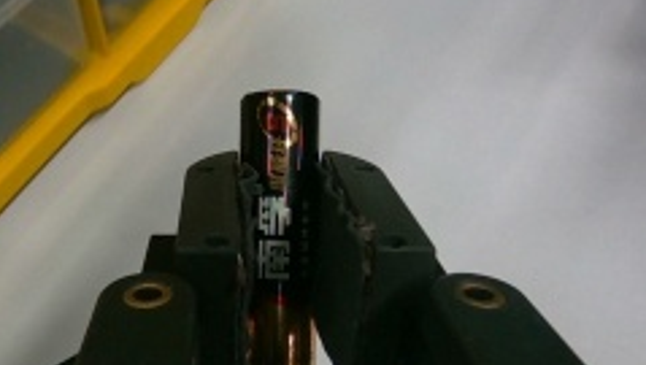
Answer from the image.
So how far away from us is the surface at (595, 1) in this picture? 14.3 inches
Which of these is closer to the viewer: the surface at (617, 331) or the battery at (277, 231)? the battery at (277, 231)
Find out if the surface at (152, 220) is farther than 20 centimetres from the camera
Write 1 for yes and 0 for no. 1
